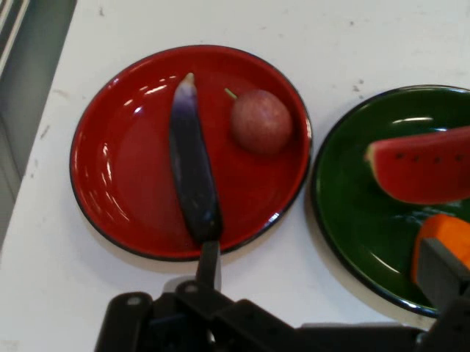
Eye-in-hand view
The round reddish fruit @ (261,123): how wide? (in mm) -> 64 millimeters
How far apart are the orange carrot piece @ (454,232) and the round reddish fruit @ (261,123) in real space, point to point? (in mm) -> 185 millimeters
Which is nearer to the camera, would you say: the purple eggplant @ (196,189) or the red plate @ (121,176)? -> the purple eggplant
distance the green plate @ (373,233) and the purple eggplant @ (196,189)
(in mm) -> 166 millimeters
